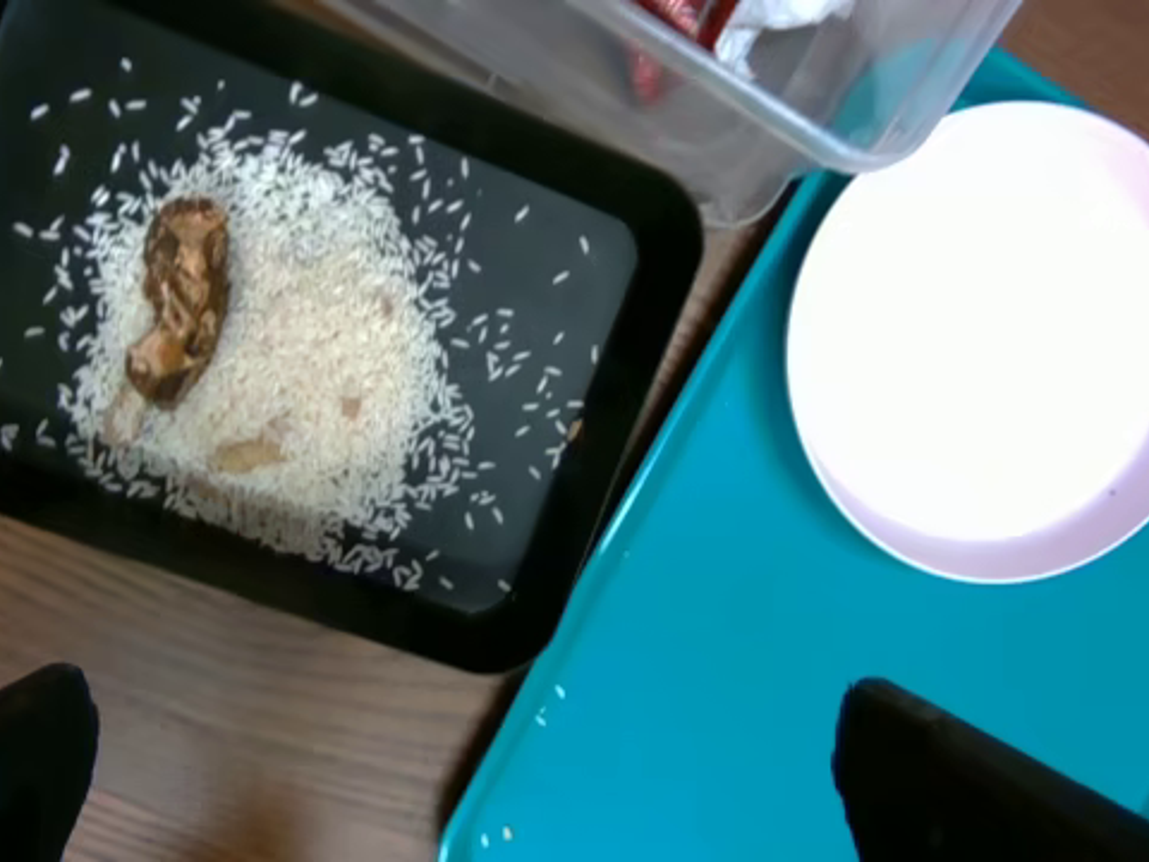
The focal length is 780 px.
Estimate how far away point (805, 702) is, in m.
0.328
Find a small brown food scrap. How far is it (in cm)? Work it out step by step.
Position in the image: (187, 231)
Endpoints: (165, 408), (198, 200)
Span in pixels = sqrt((198 - 165)^2 + (408 - 200)^2) = 211 px
True span ≈ 7.4 cm
Depth = focal length * true span / span in pixels = 780 * 7.4 / 211 = 27.4 cm
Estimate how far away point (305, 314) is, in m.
0.288
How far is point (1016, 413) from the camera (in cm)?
32.1
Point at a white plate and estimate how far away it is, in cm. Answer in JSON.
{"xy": [1006, 338], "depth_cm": 31.7}
